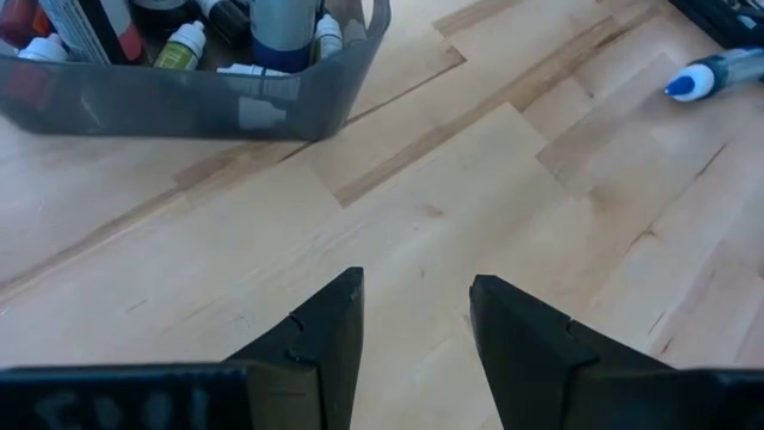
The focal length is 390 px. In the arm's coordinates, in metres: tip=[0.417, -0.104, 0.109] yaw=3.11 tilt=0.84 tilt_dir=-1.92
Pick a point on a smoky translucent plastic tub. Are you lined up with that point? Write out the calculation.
Smoky translucent plastic tub: at (62, 99)
Spot straight below the gripper: (343, 335)
Gap right in the image: about -0.139 m
Gap up in the image: about 0.094 m
Image right, in the arm's axes = (cos(yaw), sin(yaw)) = (cos(3.11), sin(3.11)) = (-1.000, 0.032)
Image up, in the arm's axes = (-sin(yaw), cos(yaw)) = (-0.032, -1.000)
Move = gap right * image right + gap up * image up = -0.139 * (-1.000, 0.032) + 0.094 * (-0.032, -1.000) = (0.136, -0.098) m
Target = tip + move = (0.417, -0.104) + (0.136, -0.098) = (0.553, -0.202) m
Length of the move = sqrt(0.136^2 + (-0.098)^2) = 0.168 m
Lined up (within 0.02 m)? 0.168 >= 0.02, so no
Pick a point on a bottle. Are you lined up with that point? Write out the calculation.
Bottle: at (733, 67)
Spot straight below the gripper: (343, 335)
Gap right in the image: about 0.320 m
Gap up in the image: about 0.230 m
Image right, in the arm's axes = (cos(yaw), sin(yaw)) = (cos(3.11), sin(3.11)) = (-1.000, 0.032)
Image up, in the arm's axes = (-sin(yaw), cos(yaw)) = (-0.032, -1.000)
Move = gap right * image right + gap up * image up = 0.320 * (-1.000, 0.032) + 0.230 * (-0.032, -1.000) = (-0.327, -0.220) m
Target = tip + move = (0.417, -0.104) + (-0.327, -0.220) = (0.090, -0.324) m
Length of the move = sqrt((-0.327)^2 + (-0.220)^2) = 0.394 m
Lined up (within 0.02 m)? 0.394 >= 0.02, so no
